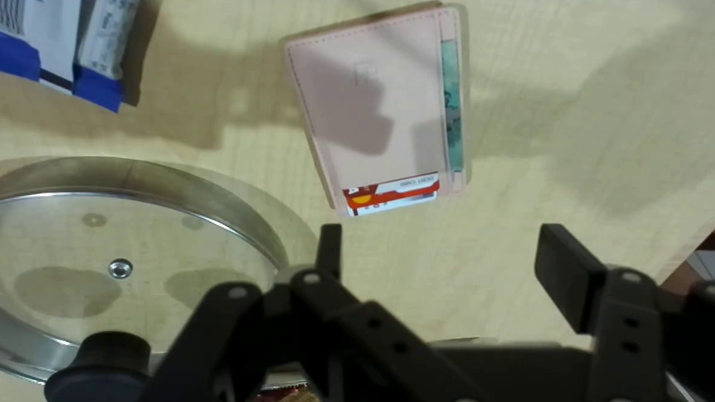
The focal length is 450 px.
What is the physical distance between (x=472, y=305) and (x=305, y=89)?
0.235 meters

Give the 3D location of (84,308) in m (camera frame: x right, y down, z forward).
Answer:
(-0.192, 0.076, 0.316)

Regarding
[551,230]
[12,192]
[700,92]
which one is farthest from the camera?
[700,92]

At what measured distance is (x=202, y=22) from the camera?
19.6 cm

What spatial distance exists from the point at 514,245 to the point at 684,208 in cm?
12.1

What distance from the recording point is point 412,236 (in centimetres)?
30.3

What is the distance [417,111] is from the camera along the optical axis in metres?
0.237

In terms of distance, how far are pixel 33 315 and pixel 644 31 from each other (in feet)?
1.358

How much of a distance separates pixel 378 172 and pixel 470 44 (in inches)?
3.38

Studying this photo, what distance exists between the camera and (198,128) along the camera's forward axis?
23.2 centimetres

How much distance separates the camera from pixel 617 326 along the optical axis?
93 mm

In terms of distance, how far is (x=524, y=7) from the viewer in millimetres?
207

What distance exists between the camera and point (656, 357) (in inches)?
3.34

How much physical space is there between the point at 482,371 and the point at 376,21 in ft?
0.538

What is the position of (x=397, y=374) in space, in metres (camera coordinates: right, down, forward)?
(0.007, 0.031, 0.079)

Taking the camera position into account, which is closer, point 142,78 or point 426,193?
point 142,78

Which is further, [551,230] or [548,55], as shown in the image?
[548,55]

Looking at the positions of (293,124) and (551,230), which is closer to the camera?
(551,230)

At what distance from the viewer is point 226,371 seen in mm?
90

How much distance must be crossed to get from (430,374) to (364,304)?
27mm

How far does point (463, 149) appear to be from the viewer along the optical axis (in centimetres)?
25.7

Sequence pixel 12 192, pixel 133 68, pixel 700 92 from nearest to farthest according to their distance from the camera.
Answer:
1. pixel 133 68
2. pixel 12 192
3. pixel 700 92

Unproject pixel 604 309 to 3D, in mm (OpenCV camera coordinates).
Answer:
(56, 25, 101)
